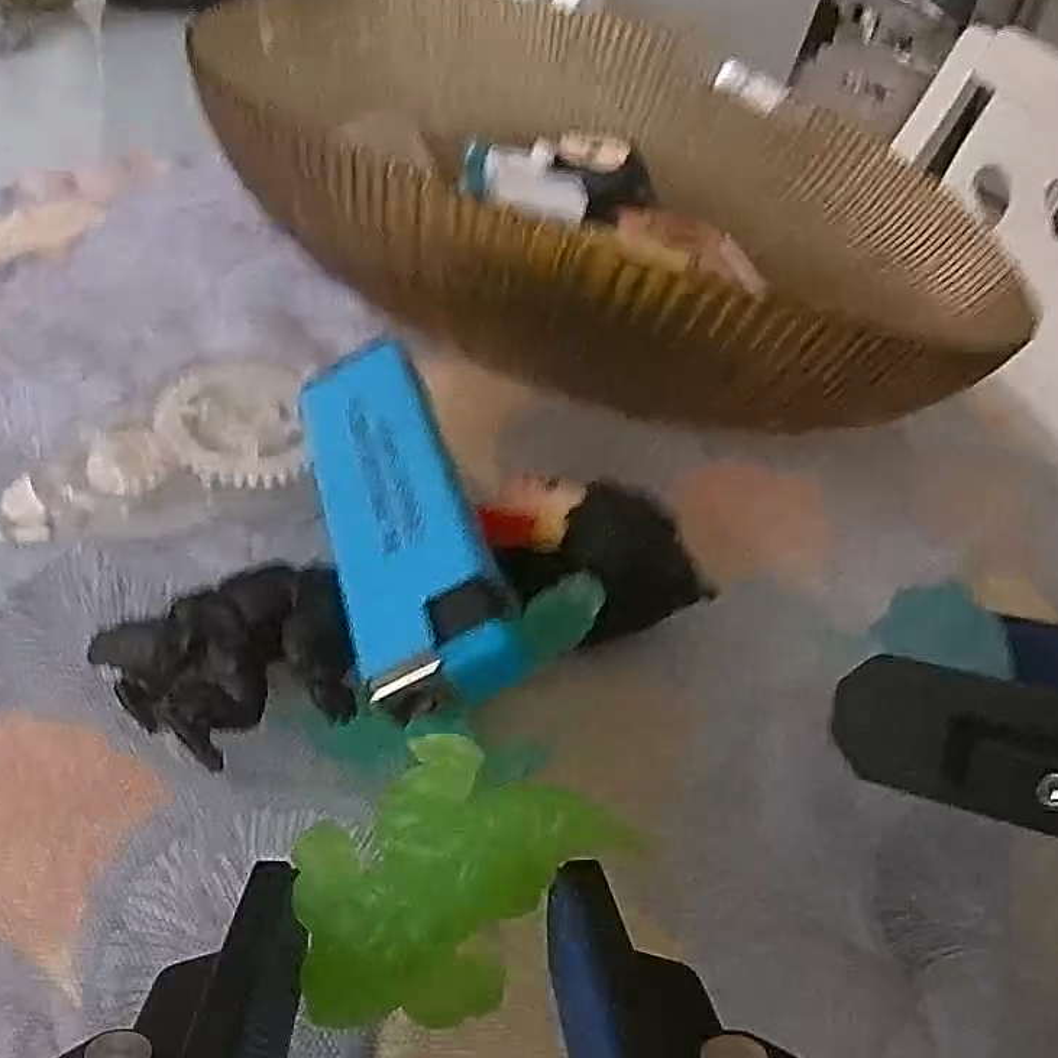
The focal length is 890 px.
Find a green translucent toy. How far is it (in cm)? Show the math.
Location: (458, 851)
Edge pixels: (313, 1021), (519, 782)
Size in the image = √((519 − 313)² + (1021 − 782)²) = 316 px
Physical size ≈ 4.3 cm
Distance from the camera = focal length × physical size ÷ size in the image = 890 × 4.3 ÷ 316 = 12.1 cm
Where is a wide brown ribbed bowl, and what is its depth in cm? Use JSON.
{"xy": [892, 303], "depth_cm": 26.1}
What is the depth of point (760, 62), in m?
1.262
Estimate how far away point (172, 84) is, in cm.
34.5
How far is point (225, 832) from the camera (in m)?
0.141
